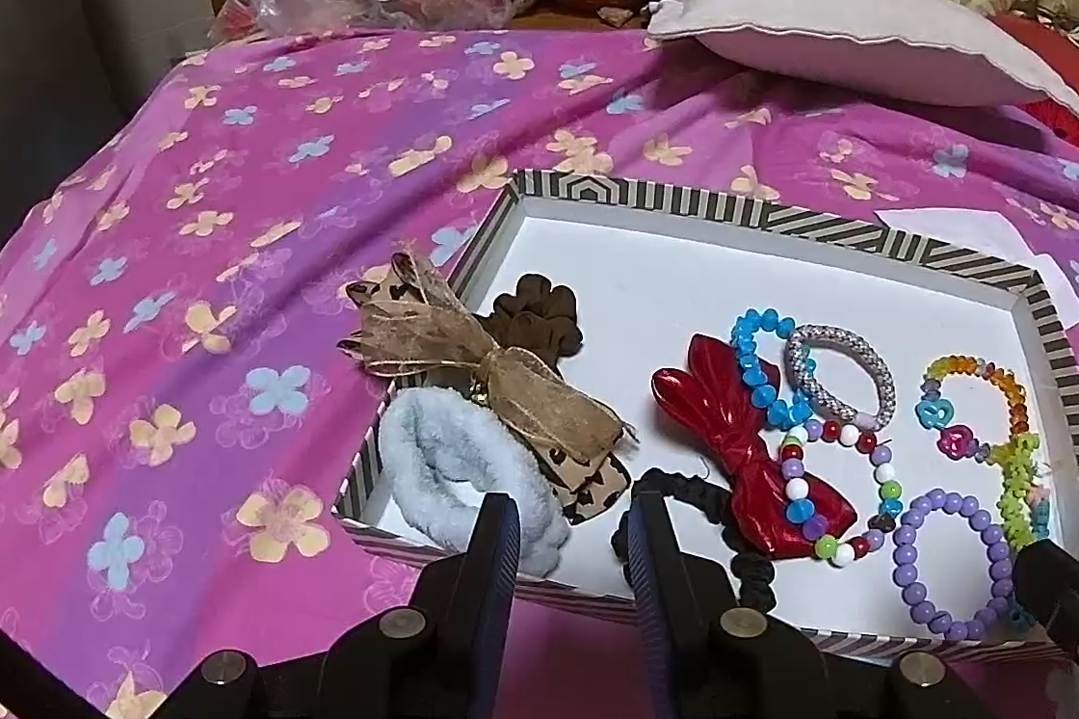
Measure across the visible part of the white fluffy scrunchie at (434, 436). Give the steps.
Physical size: about 4.7 cm
Edge pixels: (423, 533), (517, 439)
Size in the image = sqrt((517 - 423)^2 + (533 - 439)^2) = 133 px
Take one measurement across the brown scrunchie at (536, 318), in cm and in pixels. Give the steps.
Physical size: about 4.1 cm
Edge pixels: (512, 294), (572, 354)
Size in the image = sqrt((572 - 512)^2 + (354 - 294)^2) = 85 px
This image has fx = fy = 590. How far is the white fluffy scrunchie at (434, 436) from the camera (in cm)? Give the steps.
Distance from the camera = focal length * physical size / size in the image = 590 * 4.7 / 133 = 20.8 cm
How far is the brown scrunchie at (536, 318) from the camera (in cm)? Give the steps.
Distance from the camera = focal length * physical size / size in the image = 590 * 4.1 / 85 = 28.5 cm
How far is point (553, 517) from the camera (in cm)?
21.2
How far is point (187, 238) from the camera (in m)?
0.375
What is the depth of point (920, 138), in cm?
40.9
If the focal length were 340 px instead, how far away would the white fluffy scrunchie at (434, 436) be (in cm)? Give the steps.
Distance from the camera = focal length * physical size / size in the image = 340 * 4.7 / 133 = 12.0 cm
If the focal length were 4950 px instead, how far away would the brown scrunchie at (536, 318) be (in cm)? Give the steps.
Distance from the camera = focal length * physical size / size in the image = 4950 * 4.1 / 85 = 238.8 cm
